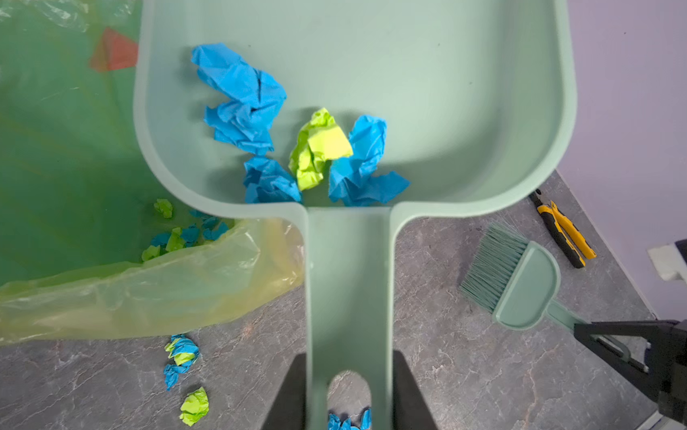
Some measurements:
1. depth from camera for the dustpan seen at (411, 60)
4.8 inches from the camera.
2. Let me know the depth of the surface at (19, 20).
I'd estimate 7.6 inches.
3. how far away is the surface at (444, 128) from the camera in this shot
About 4.8 inches from the camera.
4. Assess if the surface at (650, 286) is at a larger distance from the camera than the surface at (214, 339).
yes
